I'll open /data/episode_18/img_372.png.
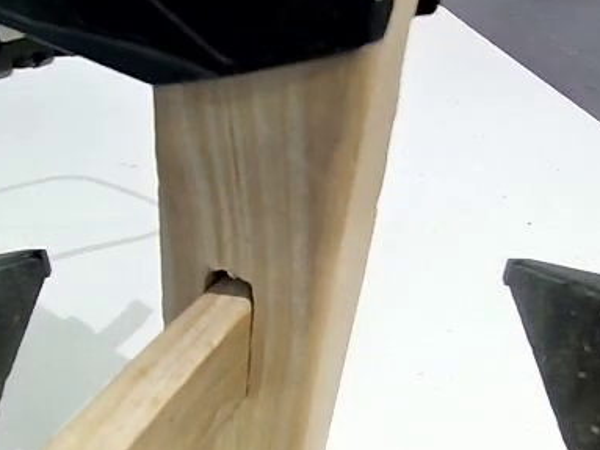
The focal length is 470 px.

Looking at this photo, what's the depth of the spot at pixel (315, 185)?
~0.074 metres.
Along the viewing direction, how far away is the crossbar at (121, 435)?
~0.055 metres.
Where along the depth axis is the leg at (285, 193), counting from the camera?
~0.072 metres.
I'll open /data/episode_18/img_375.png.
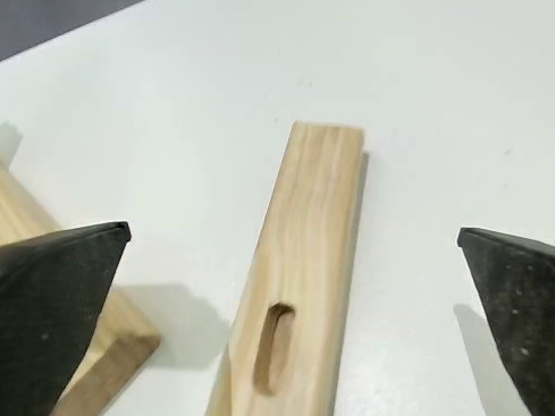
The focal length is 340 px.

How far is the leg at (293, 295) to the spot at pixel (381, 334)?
~0.037 metres.
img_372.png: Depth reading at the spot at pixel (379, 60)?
~0.058 metres.
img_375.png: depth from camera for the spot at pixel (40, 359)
~0.069 metres.
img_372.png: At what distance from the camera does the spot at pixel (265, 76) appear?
~0.062 metres.
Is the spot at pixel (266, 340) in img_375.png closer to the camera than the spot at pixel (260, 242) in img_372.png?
No.
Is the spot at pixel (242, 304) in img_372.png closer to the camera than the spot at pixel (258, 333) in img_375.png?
Yes.
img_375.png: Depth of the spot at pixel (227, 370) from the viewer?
~0.113 metres.
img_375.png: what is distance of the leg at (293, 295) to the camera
~0.121 metres.
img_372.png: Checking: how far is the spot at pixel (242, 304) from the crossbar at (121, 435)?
~0.032 metres.
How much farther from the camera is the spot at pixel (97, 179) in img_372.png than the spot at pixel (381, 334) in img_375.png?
0.171 metres.
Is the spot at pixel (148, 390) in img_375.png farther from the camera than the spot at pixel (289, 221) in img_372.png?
Yes.
